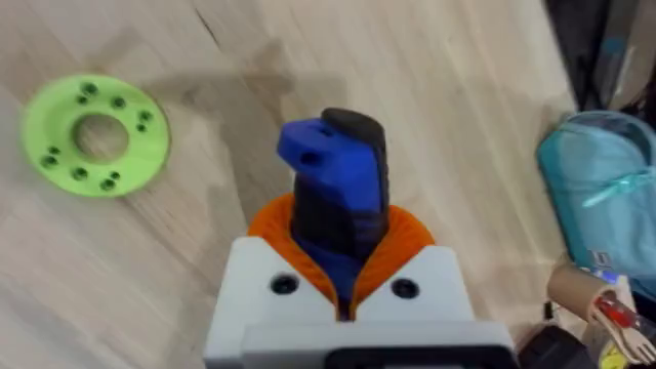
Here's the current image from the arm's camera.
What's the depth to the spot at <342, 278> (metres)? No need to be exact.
Roughly 0.16m.
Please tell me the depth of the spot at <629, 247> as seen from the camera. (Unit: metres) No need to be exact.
0.43m from the camera.
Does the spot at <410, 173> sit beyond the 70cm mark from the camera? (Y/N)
N
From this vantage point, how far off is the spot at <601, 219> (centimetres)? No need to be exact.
About 42cm.
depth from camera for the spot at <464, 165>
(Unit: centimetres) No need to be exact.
It's about 41cm away.
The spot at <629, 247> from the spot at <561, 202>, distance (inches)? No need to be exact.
I'd say 3in.
